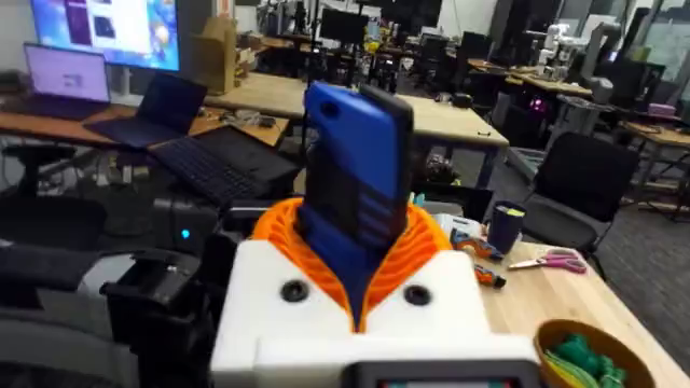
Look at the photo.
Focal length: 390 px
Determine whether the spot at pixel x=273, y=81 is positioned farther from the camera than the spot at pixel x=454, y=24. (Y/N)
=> N
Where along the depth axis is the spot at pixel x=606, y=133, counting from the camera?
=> around 3.42 meters
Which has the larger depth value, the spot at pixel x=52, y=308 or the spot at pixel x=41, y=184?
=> the spot at pixel x=41, y=184
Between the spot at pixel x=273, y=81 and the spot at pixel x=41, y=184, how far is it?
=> around 1.43 meters
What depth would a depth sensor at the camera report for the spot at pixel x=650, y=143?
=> around 3.12 meters
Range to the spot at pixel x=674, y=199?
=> around 3.32 meters
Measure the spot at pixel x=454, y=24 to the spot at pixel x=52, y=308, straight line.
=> around 5.34 meters
